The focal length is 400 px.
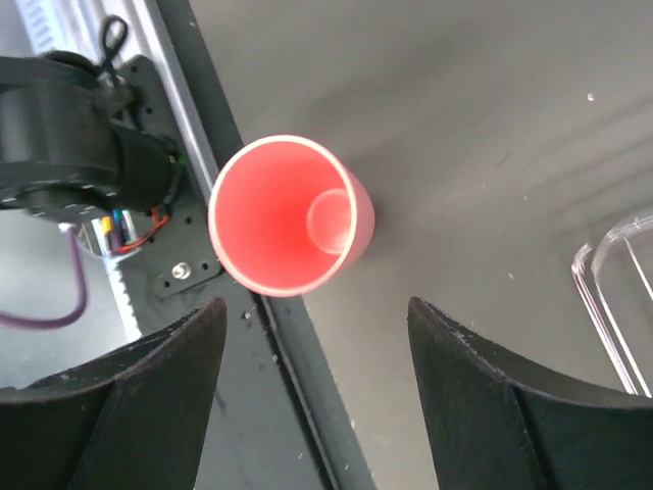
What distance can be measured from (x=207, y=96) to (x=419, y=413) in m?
0.294

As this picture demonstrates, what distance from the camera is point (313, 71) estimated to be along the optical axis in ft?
0.957

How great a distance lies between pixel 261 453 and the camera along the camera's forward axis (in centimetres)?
31.5

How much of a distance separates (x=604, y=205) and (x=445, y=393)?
0.669 feet

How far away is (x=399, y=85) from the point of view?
10.74 inches

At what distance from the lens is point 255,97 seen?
30.7 centimetres

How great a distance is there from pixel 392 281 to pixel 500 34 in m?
0.174

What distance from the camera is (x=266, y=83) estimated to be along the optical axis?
0.997ft

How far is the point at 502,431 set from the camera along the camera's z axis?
2.76 inches

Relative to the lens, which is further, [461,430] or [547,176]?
[547,176]

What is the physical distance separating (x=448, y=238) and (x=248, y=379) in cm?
18.8

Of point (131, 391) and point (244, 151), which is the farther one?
point (244, 151)

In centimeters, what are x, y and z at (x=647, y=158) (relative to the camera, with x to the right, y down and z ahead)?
(18.7, -5.2, 23.0)

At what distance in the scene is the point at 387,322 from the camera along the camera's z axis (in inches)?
11.15

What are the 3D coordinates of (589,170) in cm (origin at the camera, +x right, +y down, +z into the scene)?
(15.9, -4.7, 24.0)

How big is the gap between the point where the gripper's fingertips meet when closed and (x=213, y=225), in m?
0.083

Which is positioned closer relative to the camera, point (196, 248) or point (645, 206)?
point (645, 206)

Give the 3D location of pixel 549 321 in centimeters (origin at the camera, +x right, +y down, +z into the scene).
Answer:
(14.1, 4.6, 25.0)

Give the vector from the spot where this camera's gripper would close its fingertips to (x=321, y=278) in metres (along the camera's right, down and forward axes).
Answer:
(0.002, -0.006, 0.038)

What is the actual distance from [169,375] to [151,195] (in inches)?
9.31

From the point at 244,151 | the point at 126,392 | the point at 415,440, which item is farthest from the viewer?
the point at 415,440

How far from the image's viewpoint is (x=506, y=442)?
0.068m

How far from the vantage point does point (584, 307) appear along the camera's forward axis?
9.61 inches

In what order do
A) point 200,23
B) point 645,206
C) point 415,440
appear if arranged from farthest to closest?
1. point 200,23
2. point 415,440
3. point 645,206

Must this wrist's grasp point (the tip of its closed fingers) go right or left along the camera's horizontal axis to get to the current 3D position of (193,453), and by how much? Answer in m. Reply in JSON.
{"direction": "left", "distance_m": 0.033}

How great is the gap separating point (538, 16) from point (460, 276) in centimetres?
16.8

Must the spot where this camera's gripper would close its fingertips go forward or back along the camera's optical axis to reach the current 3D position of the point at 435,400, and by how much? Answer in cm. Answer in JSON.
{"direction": "back", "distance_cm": 3.9}
